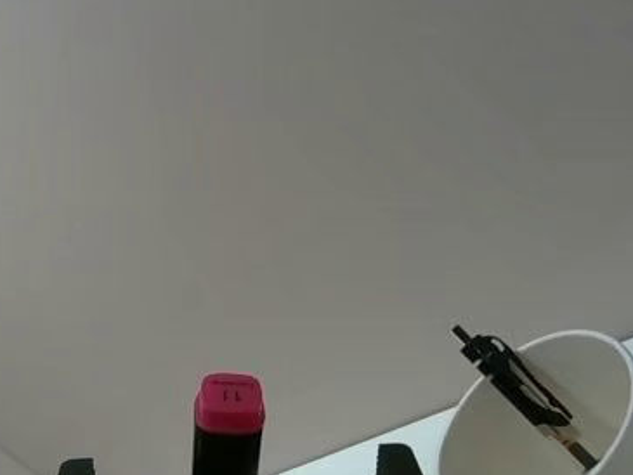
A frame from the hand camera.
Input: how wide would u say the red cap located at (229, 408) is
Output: 0.014 m
